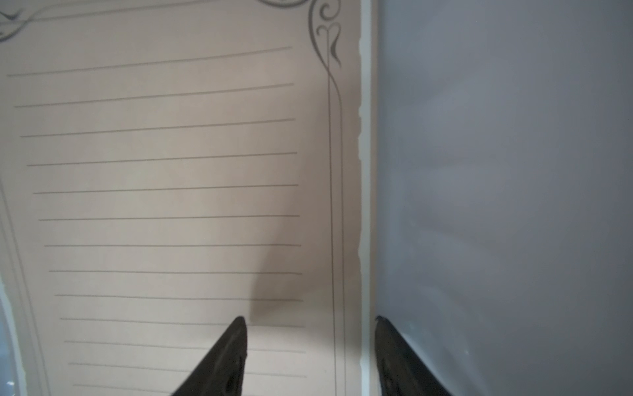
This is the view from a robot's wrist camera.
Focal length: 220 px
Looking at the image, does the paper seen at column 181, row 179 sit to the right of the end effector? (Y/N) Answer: N.
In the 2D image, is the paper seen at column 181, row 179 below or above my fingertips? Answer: Above.
